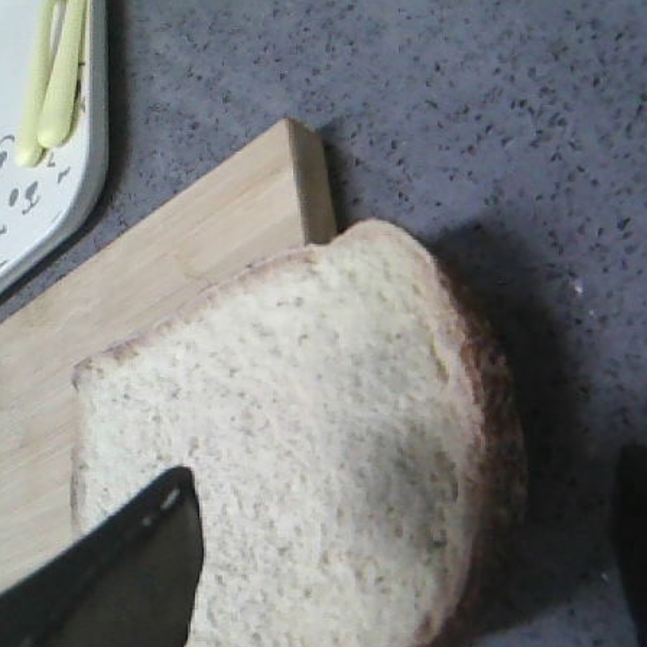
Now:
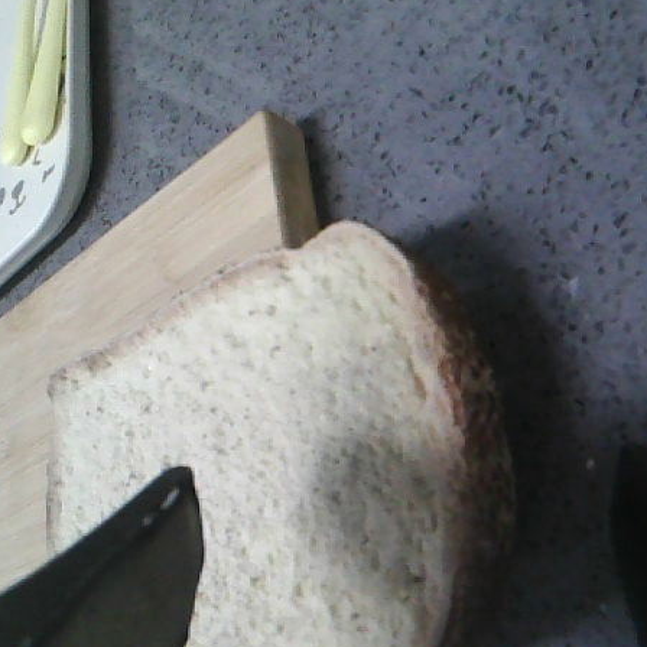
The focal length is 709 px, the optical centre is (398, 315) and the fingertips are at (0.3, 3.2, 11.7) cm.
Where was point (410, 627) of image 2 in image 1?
[432, 586]
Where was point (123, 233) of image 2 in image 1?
[142, 232]
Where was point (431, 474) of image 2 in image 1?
[452, 449]
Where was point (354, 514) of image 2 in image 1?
[379, 487]
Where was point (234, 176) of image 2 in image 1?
[256, 180]
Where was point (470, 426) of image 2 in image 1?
[488, 406]
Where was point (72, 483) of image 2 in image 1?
[97, 466]
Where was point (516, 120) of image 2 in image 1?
[527, 131]
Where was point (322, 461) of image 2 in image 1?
[348, 439]
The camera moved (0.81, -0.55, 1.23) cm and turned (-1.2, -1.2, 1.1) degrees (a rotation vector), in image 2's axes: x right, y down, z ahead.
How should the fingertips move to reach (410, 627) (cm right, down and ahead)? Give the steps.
In image 1: (432, 586)
Lens distortion: small
Without the rotation = (432, 586) rotated by (1.2, 1.2, -1.1) degrees = (452, 569)
Shift in y = 569 - 627 = -58 px
Pixels from centre = 569 - 315 = 254 px
Depth = (focal length × move down - pixels from centre × move ahead) / shift = (709 × (-0.55) - 254 × 1.23) / (-58) = (-389.95 - 312.42) / (-58) = -702.37 / (-58) = 12.1 cm
Right of the camera = (x - centre x) × depth / focal length = (410 - 398) × 12.1 / 709 = 0.2 cm
Down from the camera = (y - centre y) × depth / focal length = (627 - 315) × 12.1 / 709 = 5.3 cm
Offset = (right, down, depth) - fingertips = (0.2, 5.3, 12.1) - (0.3, 3.2, 11.7) = (-0.1, 2.1, 0.4) cm
Between the fingers? no
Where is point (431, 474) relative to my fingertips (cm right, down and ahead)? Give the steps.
In image 1: (452, 449)
Lens distortion: small
Without the rotation = (452, 449) rotated by (1.2, 1.2, -1.1) degrees = (469, 433)
Shift in y = 433 - 474 = -41 px
Pixels from centre = 433 - 315 = 118 px
Depth = (focal length × move down - pixels from centre × move ahead) / shift = (709 × (-0.55) - 118 × 1.23) / (-41) = (-389.95 - 145.14) / (-41) = -535.09 / (-41) = 13.1 cm
Right of the camera = (x - centre x) × depth / focal length = (431 - 398) × 13.1 / 709 = 0.6 cm
Down from the camera = (y - centre y) × depth / focal length = (474 - 315) × 13.1 / 709 = 2.9 cm
Offset = (right, down, depth) - fingertips = (0.6, 2.9, 13.1) - (0.3, 3.2, 11.7) = (0.3, -0.3, 1.4) cm
Between the fingers? maybe
